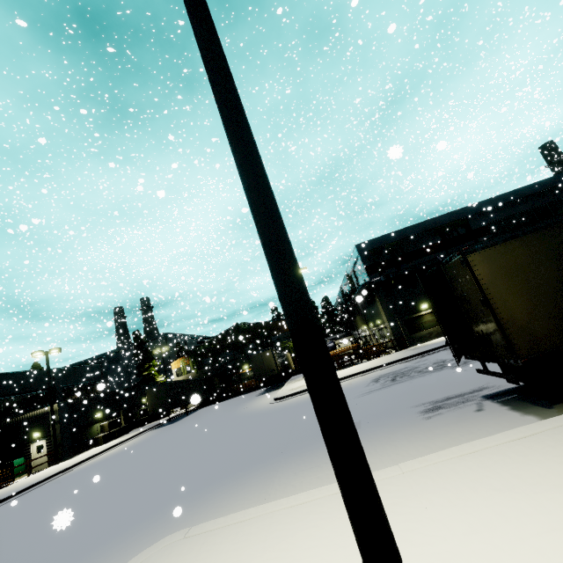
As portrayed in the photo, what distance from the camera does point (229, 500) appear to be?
7.00 metres

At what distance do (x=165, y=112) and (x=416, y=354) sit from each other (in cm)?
2197

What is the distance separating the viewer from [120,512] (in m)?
8.62

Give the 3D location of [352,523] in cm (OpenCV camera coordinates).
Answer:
(35, 118, 137)

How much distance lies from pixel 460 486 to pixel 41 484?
24694 mm

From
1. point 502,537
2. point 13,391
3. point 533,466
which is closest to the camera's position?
point 502,537

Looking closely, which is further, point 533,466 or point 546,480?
point 533,466

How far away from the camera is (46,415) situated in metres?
25.8

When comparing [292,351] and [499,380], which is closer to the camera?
[499,380]

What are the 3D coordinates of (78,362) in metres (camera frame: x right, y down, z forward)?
(-46.10, 18.50, 64.00)

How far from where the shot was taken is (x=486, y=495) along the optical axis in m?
3.86

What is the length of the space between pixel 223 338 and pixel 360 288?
26.6 m

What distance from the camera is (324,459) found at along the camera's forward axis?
756cm

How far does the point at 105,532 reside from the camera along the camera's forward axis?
7500 mm

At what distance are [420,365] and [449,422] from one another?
999cm

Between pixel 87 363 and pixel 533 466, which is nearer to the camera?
pixel 533 466

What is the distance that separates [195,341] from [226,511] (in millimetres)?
77462

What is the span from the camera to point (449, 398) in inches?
361

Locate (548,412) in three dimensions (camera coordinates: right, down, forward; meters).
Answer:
(5.85, 2.86, 6.17)

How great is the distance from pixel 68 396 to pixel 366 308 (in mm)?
39669

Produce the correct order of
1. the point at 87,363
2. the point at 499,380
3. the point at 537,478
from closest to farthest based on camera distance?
the point at 537,478
the point at 499,380
the point at 87,363

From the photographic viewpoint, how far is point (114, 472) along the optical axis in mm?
14602

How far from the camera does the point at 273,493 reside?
6.61m
